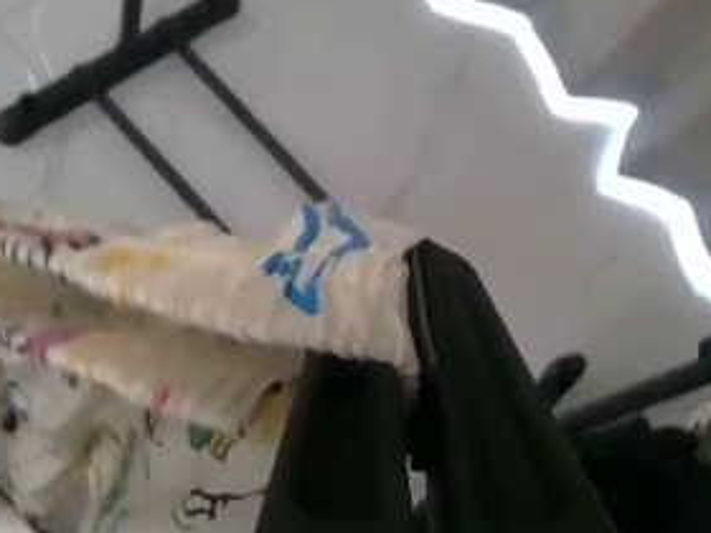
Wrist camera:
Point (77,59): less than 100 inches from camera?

Yes

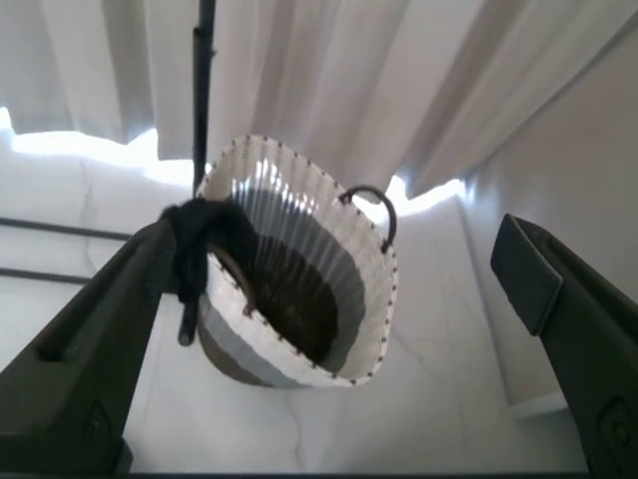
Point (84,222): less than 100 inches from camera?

Yes

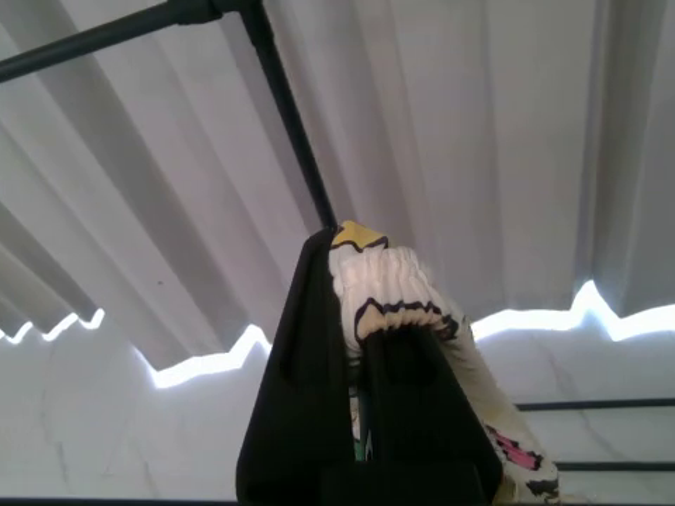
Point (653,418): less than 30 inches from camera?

No

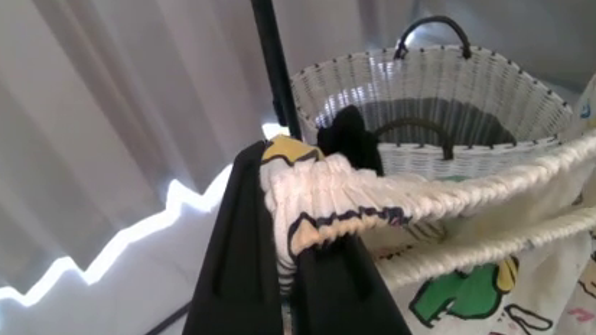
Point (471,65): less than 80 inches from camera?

Yes

